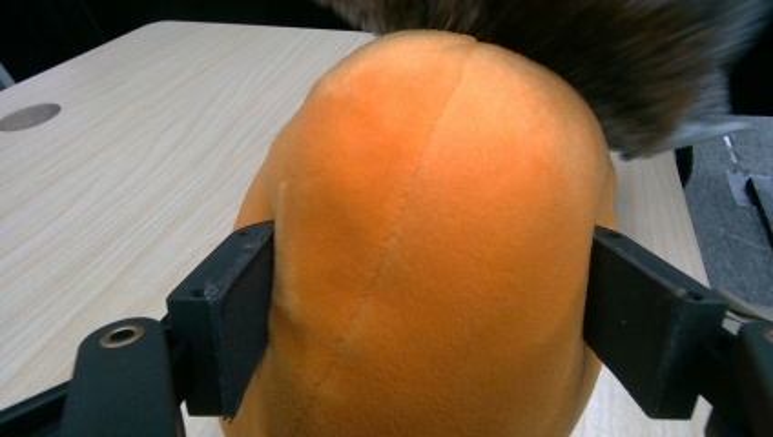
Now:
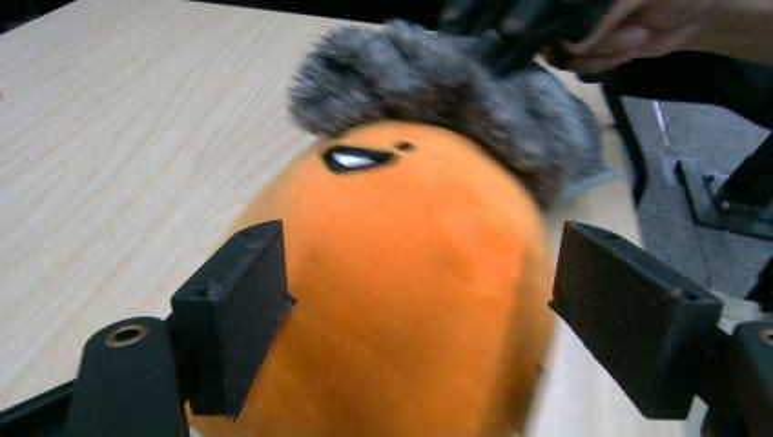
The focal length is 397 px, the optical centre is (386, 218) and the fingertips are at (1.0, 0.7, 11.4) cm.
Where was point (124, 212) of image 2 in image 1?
[150, 208]
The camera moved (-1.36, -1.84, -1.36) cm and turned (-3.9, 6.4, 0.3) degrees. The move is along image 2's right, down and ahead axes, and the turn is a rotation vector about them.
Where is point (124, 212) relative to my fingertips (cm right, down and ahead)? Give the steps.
Same point in image 1: (150, 208)
Lens distortion: small
With the camera's turn undone = (150, 208) rotated by (3.9, -6.4, -0.3) degrees = (84, 180)
Shift in x = 84 - 124 = -40 px
Pixels from centre = 84 - 386 = -302 px
Depth = (focal length × move right - pixels from centre × move ahead) / shift = (397 × (-1.36) - (-302) × (-1.36)) / (-40) = (-539.92 - 410.72) / (-40) = -950.64 / (-40) = 23.8 cm
Right of the camera ≈ -15.9 cm
Down from the camera ≈ -0.4 cm
From the fingertips = (right, down, depth) - fingertips = (-15.9, -0.4, 23.8) - (1.0, 0.7, 11.4) = (-16.9, -1.1, 12.4) cm
Would the fingertips close on that exact spot? no
